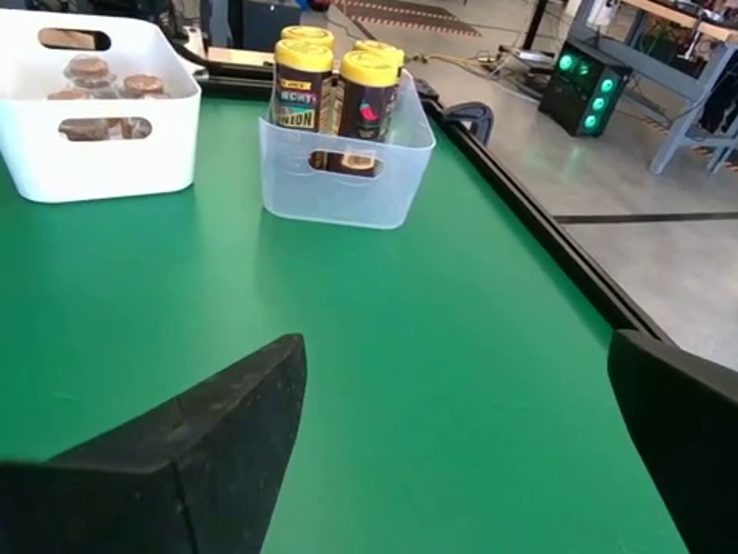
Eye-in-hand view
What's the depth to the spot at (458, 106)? Depth: 24.1 inches.
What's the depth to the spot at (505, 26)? Depth: 167.2 inches.
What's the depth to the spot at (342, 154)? Depth: 14.9 inches.
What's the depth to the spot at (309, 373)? Depth: 11.9 inches.
